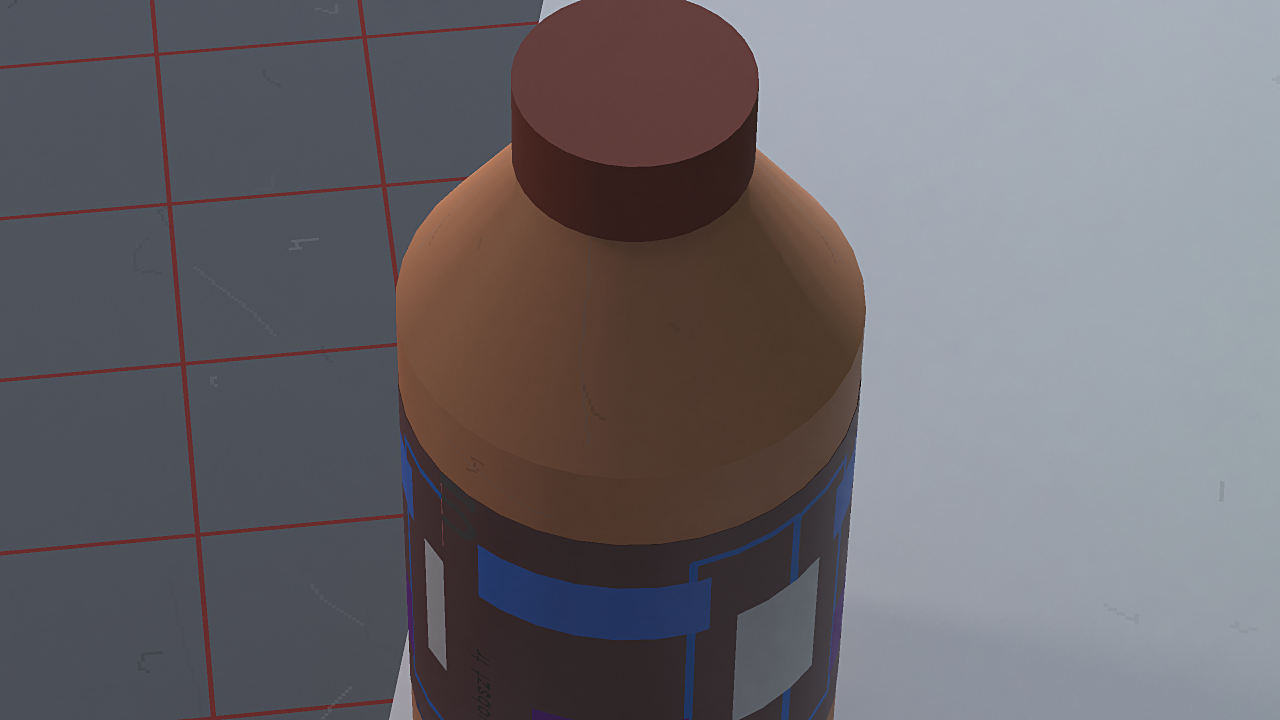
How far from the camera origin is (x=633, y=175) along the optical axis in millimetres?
512

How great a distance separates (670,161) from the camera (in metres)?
0.51

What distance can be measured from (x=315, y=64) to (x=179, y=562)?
0.348 ft

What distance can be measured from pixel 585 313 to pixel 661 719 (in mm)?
68

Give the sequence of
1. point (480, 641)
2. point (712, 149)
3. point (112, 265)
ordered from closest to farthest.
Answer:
point (712, 149)
point (480, 641)
point (112, 265)

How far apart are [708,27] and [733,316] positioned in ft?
0.12

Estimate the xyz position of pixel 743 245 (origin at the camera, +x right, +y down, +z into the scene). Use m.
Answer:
(0.013, -0.014, 0.529)

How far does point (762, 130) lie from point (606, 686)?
0.16 metres

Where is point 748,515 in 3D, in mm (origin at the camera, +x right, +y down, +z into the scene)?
(14, 20, 542)

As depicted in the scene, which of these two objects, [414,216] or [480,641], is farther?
[414,216]

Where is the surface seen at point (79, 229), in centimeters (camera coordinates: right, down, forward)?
(-8.9, -2.1, 68.2)

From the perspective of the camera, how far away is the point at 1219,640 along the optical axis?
62.9 centimetres

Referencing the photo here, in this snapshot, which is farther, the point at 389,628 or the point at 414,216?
the point at 414,216

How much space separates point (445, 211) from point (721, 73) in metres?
0.05

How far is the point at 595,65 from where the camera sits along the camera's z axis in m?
0.52

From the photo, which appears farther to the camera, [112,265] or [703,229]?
[112,265]

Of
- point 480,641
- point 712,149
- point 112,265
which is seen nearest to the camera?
point 712,149

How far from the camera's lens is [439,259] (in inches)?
21.35

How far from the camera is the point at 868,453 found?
652 millimetres

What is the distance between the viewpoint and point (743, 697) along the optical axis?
57.0 cm

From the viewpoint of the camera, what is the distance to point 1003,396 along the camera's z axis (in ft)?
2.16

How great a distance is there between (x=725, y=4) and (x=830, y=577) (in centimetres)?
17.0

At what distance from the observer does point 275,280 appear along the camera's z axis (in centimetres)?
67.5
